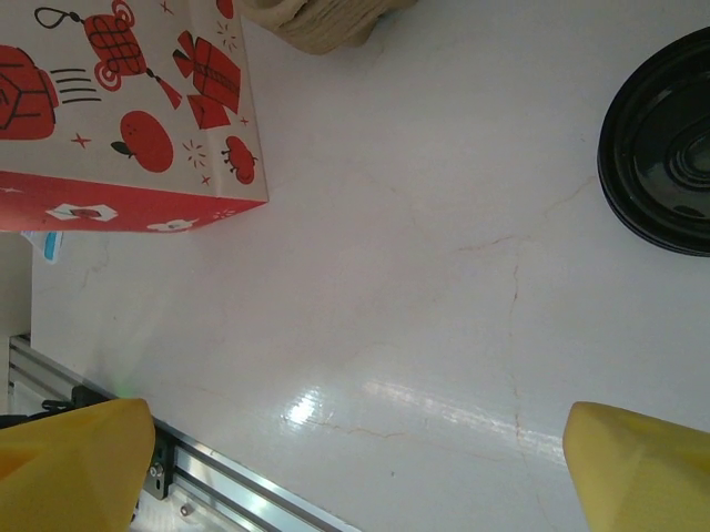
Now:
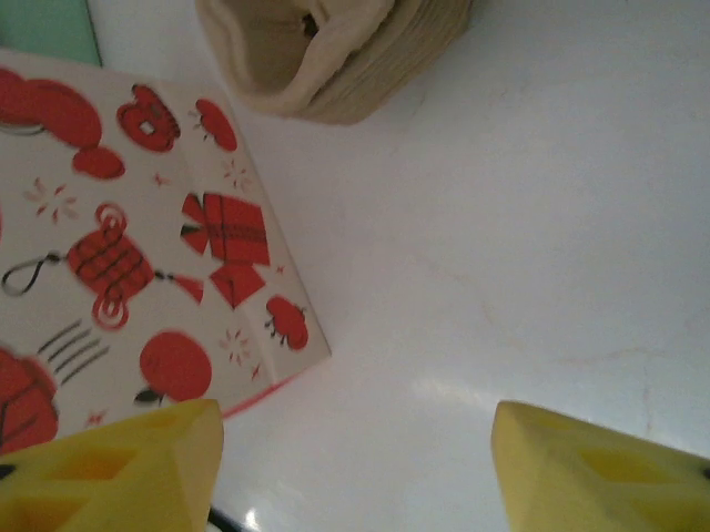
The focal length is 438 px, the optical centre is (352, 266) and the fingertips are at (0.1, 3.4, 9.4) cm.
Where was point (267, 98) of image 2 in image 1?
[264, 9]
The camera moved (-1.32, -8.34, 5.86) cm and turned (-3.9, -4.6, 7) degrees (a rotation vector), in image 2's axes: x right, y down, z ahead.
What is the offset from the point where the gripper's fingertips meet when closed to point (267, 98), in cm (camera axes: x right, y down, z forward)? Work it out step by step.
In image 1: (264, 9)
Lens distortion: small
Corrected for the turn = (264, 9) rotated by (3.9, 4.6, -7) degrees = (264, -17)
Disparity in y = -17 - 98 = -115 px
Pixels from centre = -17 - 266 = -283 px
Depth = (focal length * move down - pixels from centre * move ahead) / disparity = (438 * (-8.34) - (-283) * 5.86) / (-115) = (-3652.92 - (-1658.38)) / (-115) = -1994.54 / (-115) = 17.3 cm
Right of the camera = (x - centre x) * depth / focal length = (267 - 352) * 17.3 / 438 = -3.4 cm
Down from the camera = (y - centre y) * depth / focal length = (98 - 266) * 17.3 / 438 = -6.6 cm
Offset = (right, down, depth) - fingertips = (-3.4, -6.6, 17.3) - (0.1, 3.4, 9.4) = (-3.5, -10.0, 7.9) cm
If I closed now, would that point be between the fingertips? no
